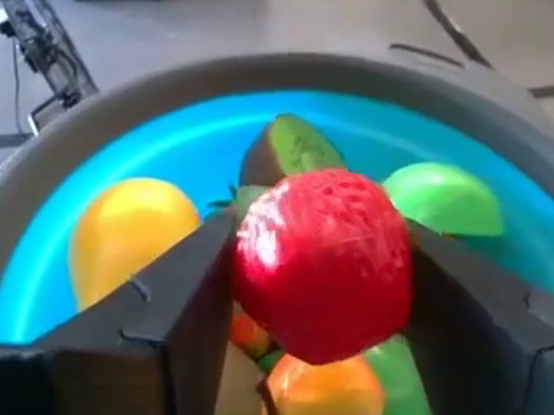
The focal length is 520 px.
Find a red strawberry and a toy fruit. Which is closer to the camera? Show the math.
Red strawberry: at (324, 252), depth ≈ 8.1 cm
Toy fruit: at (140, 218), depth ≈ 15.5 cm
Comparison: 8.1 < 15.5
Answer: red strawberry
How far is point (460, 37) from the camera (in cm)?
243.7
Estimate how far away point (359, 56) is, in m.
0.209
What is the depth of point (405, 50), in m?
0.215
